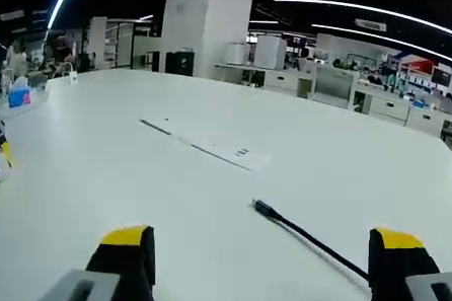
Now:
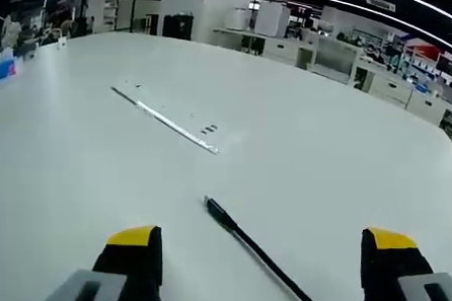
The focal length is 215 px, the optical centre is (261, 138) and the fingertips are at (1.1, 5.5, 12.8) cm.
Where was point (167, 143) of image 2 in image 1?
[204, 165]
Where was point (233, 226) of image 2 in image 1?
[278, 217]
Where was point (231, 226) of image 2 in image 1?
[277, 217]
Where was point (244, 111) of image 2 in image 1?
[265, 138]
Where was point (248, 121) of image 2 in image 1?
[271, 145]
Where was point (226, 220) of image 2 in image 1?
[272, 213]
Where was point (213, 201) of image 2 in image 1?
[260, 201]
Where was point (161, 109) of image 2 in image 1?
[192, 138]
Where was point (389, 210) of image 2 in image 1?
[401, 214]
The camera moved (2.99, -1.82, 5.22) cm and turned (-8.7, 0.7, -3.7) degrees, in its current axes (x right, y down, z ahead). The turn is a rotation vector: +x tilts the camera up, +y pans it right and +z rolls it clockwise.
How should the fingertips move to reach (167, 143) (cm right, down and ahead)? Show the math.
Match in image 1: (204, 165)
Lens distortion: too large to triangulate
Depth by eye ~ 22.8 cm
Right of the camera ~ -10.7 cm
Down from the camera ~ 0.6 cm
From the fingertips = (right, down, depth) - fingertips = (-10.7, 0.6, 22.8) - (1.1, 5.5, 12.8) = (-11.8, -4.9, 10.0) cm
Between the fingers? no
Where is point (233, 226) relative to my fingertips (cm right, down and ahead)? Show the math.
Match in image 1: (278, 217)
Lens distortion: small
Without the rotation = (278, 217) rotated by (8.7, -0.7, 3.7) degrees = (271, 182)
Disparity in y = 182 - 226 = -44 px
Pixels from centre = 182 - 138 = 44 px
Depth = (focal length * move down - pixels from centre * move ahead) / disparity = (215 * (-1.82) - 44 * 5.22) / (-44) = (-391.3 - 229.68) / (-44) = -620.98 / (-44) = 14.1 cm
Right of the camera ~ -2.0 cm
Down from the camera ~ 6.2 cm
From the fingertips = (right, down, depth) - fingertips = (-2.0, 6.2, 14.1) - (1.1, 5.5, 12.8) = (-3.1, 0.7, 1.3) cm
Between the fingers? maybe
